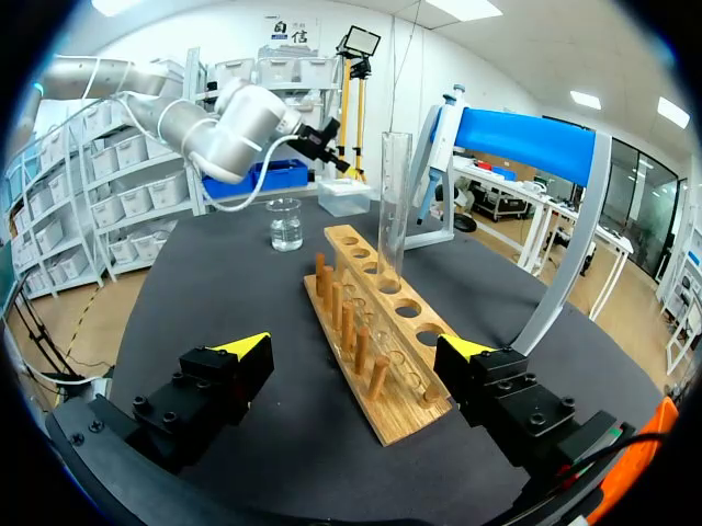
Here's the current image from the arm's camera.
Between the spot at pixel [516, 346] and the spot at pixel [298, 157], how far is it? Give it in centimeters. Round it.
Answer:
Around 237 centimeters.
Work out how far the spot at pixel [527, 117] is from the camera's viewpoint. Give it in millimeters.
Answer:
I'd estimate 186 millimeters.
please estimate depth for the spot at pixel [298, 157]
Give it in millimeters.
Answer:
Looks like 2153 millimeters.
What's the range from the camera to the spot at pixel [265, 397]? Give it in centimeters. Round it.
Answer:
18 centimeters.
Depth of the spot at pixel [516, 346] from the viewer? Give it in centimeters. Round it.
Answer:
About 21 centimeters.
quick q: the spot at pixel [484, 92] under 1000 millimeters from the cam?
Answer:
no
